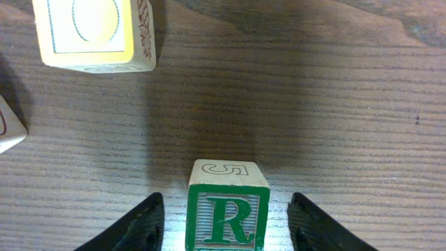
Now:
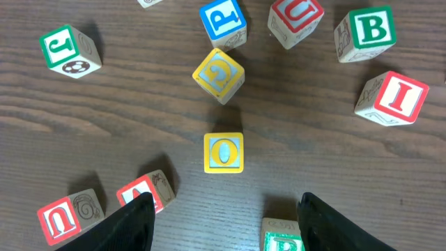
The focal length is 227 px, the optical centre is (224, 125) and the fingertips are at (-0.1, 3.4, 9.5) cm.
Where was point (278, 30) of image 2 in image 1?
out of view
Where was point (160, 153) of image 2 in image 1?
out of view
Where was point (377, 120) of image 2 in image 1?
out of view
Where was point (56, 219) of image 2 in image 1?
out of view
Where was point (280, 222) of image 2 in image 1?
[223, 164]
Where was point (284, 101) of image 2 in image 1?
out of view
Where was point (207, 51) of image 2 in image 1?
out of view
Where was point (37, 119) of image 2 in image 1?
out of view
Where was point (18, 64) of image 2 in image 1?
out of view
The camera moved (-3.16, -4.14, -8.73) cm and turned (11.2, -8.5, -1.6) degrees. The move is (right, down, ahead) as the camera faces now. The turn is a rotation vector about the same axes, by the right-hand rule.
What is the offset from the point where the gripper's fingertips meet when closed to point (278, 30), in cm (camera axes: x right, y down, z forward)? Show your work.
In image 1: out of view, so can't triangulate
Depth by eye ≈ 18.7 cm
Right of the camera = (x − centre x) × depth / focal length = (278 − 224) × 18.7 / 227 = 4.4 cm
Down from the camera = (y − centre y) × depth / focal length = (30 − 125) × 18.7 / 227 = -7.8 cm
Offset = (right, down, depth) − fingertips = (4.4, -7.8, 18.7) − (-0.1, 3.4, 9.5) = (4.5, -11.2, 9.2) cm
Between the fingers? no
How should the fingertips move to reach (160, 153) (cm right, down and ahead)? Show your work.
In image 1: out of view, so can't triangulate
Depth by eye ≈ 20.4 cm
Right of the camera = (x − centre x) × depth / focal length = (160 − 224) × 20.4 / 227 = -5.8 cm
Down from the camera = (y − centre y) × depth / focal length = (153 − 125) × 20.4 / 227 = 2.5 cm
Offset = (right, down, depth) − fingertips = (-5.8, 2.5, 20.4) − (-0.1, 3.4, 9.5) = (-5.7, -0.9, 10.9) cm
Between the fingers? no
